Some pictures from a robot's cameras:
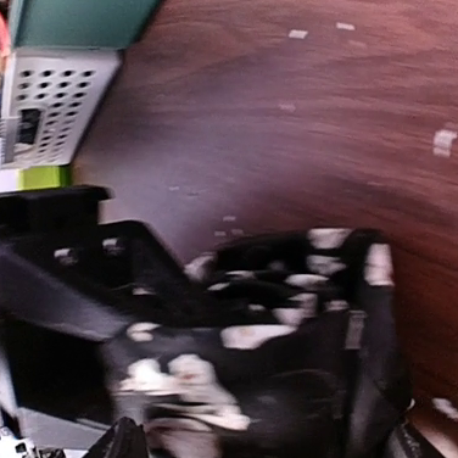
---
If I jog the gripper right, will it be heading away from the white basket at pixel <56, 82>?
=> Yes
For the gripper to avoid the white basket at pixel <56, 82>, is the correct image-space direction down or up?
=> Down
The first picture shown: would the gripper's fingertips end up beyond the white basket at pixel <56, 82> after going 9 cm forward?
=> No
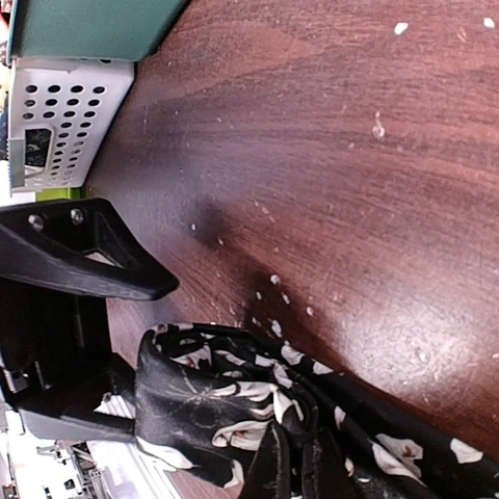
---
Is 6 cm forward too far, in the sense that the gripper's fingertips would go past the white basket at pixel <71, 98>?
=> No
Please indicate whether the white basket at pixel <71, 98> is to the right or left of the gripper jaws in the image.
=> Left
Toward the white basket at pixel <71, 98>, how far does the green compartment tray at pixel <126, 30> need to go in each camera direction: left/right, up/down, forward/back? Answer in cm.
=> 6.2 cm left, 1.2 cm down, 4.5 cm forward
